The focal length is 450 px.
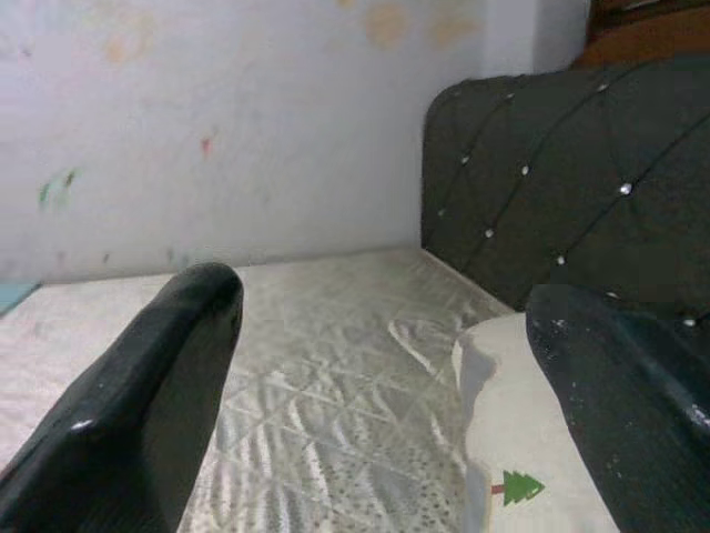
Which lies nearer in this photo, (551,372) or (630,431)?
(630,431)

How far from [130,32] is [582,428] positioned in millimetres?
1448

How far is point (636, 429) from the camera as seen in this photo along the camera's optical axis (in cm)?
6.7

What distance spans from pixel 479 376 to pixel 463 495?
6.83 inches

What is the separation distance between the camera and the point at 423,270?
139.7cm

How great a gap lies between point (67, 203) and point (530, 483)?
1.36 metres

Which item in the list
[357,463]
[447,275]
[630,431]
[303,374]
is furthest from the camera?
[447,275]

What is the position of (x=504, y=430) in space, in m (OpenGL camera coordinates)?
(0.175, -0.199, -0.546)

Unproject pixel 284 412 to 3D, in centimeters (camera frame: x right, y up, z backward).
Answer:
(-12.7, -24.9, -76.6)

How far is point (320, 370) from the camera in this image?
2.915ft

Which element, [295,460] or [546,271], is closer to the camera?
[295,460]

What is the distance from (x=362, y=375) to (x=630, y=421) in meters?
0.83

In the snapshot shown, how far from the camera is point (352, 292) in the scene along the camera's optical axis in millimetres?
1241

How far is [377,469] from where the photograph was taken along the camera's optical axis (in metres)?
0.65

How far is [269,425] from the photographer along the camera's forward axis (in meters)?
0.74

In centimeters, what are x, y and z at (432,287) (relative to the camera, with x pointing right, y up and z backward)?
(20.4, -6.1, -127.6)

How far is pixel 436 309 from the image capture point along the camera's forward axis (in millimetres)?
1147

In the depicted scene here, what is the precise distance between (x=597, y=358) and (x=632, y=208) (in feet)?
2.75

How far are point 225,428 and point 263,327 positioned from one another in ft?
1.16

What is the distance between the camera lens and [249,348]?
96.7cm

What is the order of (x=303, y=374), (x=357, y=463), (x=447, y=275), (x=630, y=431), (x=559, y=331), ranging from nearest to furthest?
(x=630, y=431) < (x=559, y=331) < (x=357, y=463) < (x=303, y=374) < (x=447, y=275)

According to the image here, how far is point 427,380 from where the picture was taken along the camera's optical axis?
2.820 ft

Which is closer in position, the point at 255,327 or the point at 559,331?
the point at 559,331
